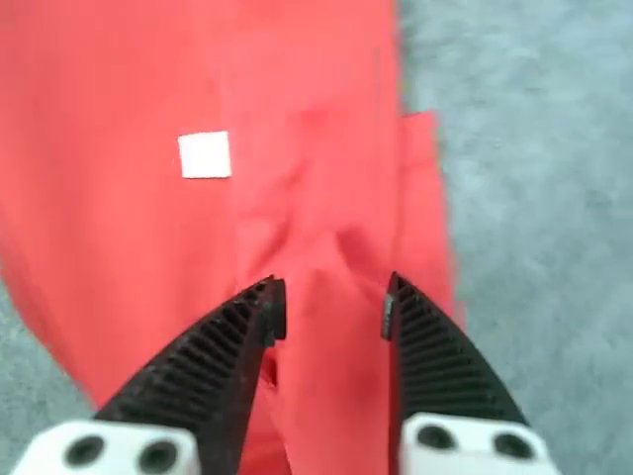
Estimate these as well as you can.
Q: How far back from the lens is pixel (516, 165)?
A: ~166 millimeters
Q: Is pixel (247, 303) or is pixel (160, 314) the farther one from the camera?
A: Pixel (160, 314)
Q: Distance between pixel (160, 314) and pixel (516, 165) please
A: ~143 millimeters
Q: What's the depth of pixel (411, 41) in this frame?
A: ~155 millimeters
Q: Looking at this photo, what's the depth of pixel (398, 61)?
A: ~156 millimeters
Q: Pixel (235, 351) — depth?
A: ~104 millimeters
